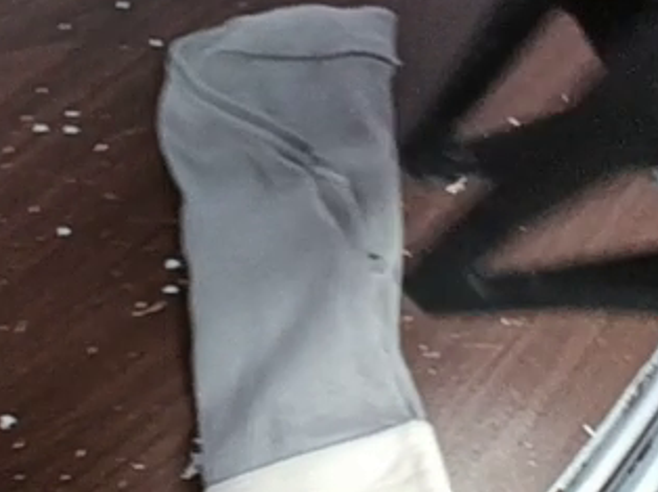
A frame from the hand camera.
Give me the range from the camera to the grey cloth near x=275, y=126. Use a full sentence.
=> The grey cloth near x=275, y=126 sits 26.8 centimetres from the camera.
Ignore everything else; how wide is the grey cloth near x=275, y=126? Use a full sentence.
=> Side to side, the width of the grey cloth near x=275, y=126 is about 8.3 centimetres.
